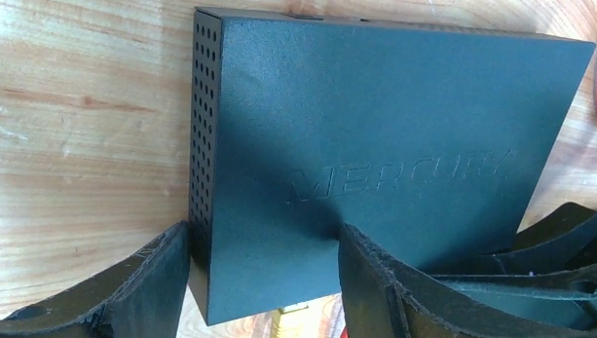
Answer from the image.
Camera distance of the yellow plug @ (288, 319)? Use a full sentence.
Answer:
The distance from the camera to the yellow plug @ (288, 319) is 18.3 cm.
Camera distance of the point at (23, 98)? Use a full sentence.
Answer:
The distance from the camera to the point at (23, 98) is 10.7 cm.
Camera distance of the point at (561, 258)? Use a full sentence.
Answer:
The distance from the camera to the point at (561, 258) is 21.6 cm.
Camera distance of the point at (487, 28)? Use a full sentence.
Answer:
The distance from the camera to the point at (487, 28) is 18.1 cm.
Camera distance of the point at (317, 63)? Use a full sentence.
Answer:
The distance from the camera to the point at (317, 63) is 12.0 cm.
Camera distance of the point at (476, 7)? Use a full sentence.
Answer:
The distance from the camera to the point at (476, 7) is 17.3 cm.
